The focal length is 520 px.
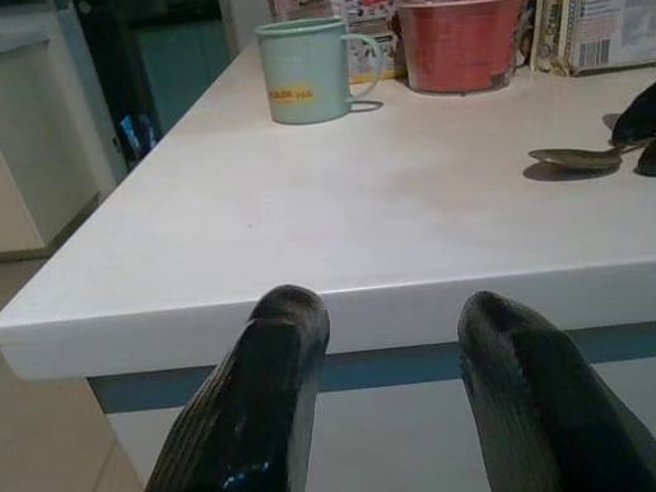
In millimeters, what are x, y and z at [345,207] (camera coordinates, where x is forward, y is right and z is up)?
(308, 11, 23)

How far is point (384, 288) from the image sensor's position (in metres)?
0.229

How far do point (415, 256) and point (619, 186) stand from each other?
13.2cm

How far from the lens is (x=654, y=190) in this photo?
274 millimetres

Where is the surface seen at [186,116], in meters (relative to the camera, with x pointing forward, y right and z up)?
(0.556, -0.147, 0.135)

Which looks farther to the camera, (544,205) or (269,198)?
(269,198)

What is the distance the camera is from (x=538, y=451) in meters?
0.062

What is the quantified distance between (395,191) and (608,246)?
126 mm

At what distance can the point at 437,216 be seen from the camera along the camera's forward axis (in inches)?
11.13

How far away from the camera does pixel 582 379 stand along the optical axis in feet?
0.217

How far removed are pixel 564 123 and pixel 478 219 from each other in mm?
182

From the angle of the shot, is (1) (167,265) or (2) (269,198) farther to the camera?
(2) (269,198)

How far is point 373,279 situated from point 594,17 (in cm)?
41.5

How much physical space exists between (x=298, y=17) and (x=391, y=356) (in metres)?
0.433

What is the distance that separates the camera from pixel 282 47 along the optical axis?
1.462 ft

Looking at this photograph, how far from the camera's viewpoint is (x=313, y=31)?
0.438 metres

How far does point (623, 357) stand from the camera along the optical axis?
0.257 meters

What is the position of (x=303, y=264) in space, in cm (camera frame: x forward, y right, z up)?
(25.4, -1.1, -0.9)

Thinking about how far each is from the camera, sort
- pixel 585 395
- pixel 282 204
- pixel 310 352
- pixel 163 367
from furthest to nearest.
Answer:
pixel 282 204
pixel 163 367
pixel 310 352
pixel 585 395

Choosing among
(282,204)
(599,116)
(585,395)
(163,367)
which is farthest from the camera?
(599,116)

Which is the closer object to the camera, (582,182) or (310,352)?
(310,352)

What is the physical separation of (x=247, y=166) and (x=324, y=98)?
0.378 ft

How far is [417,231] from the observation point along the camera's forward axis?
269 mm
